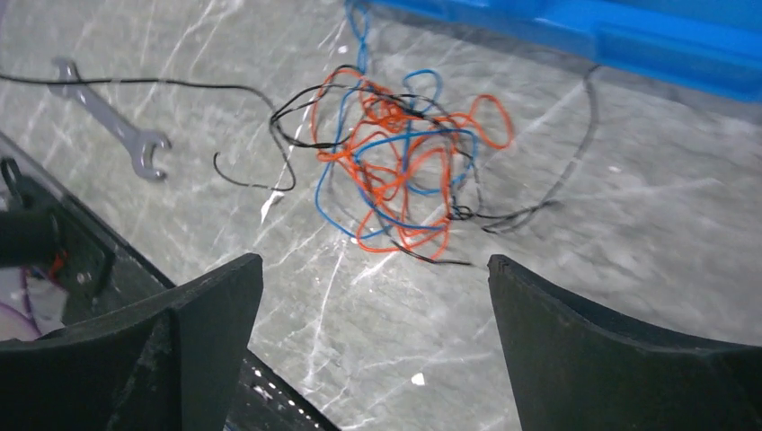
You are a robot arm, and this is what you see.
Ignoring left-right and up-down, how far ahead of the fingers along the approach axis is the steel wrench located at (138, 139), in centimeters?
21.7 centimeters
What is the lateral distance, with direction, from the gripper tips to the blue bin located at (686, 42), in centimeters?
12.9 centimeters to the right
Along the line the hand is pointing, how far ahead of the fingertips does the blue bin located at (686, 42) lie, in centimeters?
7.5 centimeters
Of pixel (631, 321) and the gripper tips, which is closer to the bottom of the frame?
pixel (631, 321)
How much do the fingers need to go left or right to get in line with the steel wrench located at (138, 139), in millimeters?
239 millimeters to the left
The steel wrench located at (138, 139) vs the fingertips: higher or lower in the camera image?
higher
